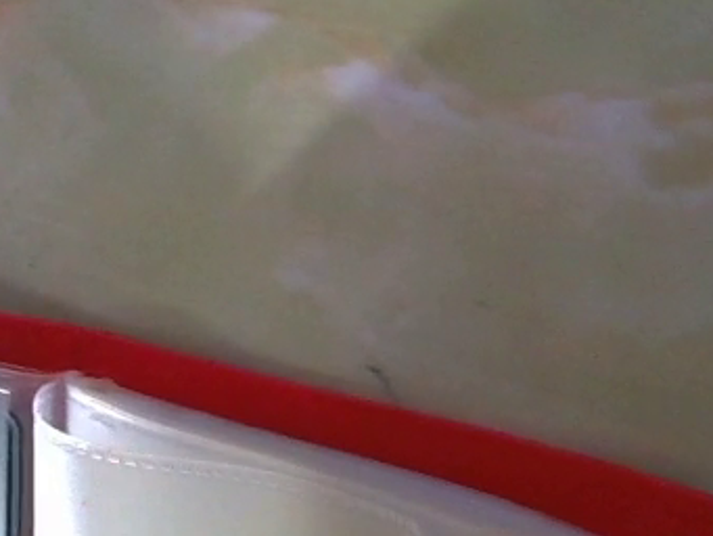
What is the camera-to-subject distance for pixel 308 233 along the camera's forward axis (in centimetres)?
9.5

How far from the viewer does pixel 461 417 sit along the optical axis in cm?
8.9

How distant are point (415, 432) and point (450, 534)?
0.01 meters

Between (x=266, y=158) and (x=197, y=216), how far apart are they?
0.040 feet

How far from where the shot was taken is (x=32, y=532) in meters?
0.10

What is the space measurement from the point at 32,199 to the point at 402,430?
0.201 feet

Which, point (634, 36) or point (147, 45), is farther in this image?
point (147, 45)

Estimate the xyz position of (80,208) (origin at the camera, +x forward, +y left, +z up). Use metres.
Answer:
(0.109, 0.037, 0.008)

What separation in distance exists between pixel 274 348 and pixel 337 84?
0.03 meters

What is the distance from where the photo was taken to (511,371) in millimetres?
87

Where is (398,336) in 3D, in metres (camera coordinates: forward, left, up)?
(0.092, -0.005, -0.008)

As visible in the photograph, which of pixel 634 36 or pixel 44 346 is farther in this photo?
pixel 44 346

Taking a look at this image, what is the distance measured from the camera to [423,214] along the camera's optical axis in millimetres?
89

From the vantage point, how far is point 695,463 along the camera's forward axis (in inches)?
3.14

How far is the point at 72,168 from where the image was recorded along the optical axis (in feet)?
0.36

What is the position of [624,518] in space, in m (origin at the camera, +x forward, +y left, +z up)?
(0.080, -0.027, -0.025)

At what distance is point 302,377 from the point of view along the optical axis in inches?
3.82

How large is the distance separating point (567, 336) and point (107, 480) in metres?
0.06

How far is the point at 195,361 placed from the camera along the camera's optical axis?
0.10m
